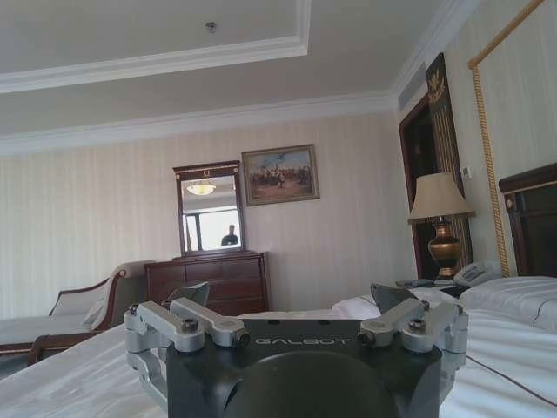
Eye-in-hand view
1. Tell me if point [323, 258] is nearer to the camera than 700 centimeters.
Yep
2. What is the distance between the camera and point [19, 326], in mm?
About 3034 millimeters
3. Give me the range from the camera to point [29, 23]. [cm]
About 222.2 centimeters
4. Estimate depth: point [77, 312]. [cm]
About 341.1 centimeters
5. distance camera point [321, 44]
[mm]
About 2636 millimeters
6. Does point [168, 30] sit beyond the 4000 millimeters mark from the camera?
Nope
